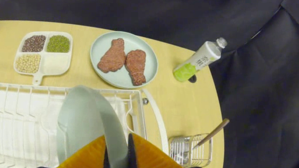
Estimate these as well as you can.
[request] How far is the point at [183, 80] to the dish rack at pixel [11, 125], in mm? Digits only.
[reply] 527
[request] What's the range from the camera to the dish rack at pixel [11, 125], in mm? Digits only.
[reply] 184
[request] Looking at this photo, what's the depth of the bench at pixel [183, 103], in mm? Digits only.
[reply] 460
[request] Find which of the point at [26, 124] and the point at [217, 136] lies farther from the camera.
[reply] point at [217, 136]
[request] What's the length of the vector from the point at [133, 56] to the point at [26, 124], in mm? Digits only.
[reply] 368
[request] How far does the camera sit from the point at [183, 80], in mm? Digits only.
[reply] 487
